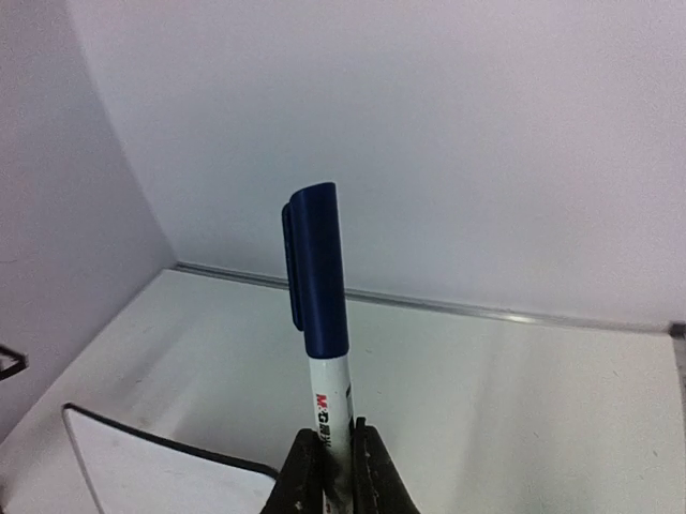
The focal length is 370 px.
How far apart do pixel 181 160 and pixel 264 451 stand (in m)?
0.53

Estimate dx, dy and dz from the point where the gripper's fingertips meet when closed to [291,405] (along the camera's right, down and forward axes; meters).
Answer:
(-0.062, 0.149, 0.378)

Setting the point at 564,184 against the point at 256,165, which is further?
the point at 256,165

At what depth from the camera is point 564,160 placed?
0.37 m

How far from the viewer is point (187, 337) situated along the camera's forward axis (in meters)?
0.63

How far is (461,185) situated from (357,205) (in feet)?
0.53

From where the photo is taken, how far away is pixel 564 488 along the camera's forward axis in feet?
0.93

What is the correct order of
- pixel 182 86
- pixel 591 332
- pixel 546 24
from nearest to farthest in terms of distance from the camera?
pixel 546 24 < pixel 591 332 < pixel 182 86

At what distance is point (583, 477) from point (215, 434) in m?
0.47

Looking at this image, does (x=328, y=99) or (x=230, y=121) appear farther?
(x=230, y=121)

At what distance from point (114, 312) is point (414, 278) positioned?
2.250ft

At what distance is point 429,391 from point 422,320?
12.2cm

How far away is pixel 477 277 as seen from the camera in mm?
535

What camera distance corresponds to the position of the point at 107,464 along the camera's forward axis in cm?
26.0

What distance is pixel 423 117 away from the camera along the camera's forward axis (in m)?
0.42

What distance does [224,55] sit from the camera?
1.519ft

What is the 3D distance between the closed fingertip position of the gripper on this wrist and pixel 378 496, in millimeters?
34

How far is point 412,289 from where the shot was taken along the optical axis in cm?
60.9

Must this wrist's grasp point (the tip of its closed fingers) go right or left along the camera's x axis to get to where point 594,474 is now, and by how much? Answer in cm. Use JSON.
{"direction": "right", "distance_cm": 27.6}

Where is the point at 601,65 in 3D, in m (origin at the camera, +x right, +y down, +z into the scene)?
(0.281, -0.202, 0.282)

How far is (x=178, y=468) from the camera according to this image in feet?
0.74

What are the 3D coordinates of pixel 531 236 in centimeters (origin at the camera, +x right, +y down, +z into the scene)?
(26.5, -2.9, 45.2)

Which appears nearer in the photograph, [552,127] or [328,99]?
[552,127]

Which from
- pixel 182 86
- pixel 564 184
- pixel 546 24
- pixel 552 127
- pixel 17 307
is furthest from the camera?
pixel 17 307

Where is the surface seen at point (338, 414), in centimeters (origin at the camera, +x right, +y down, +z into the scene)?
(0.1, 3.9, 8.6)

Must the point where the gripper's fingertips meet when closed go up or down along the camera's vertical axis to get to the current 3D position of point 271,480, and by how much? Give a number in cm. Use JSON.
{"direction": "down", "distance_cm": 9.1}

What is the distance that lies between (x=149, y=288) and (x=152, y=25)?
0.58 m
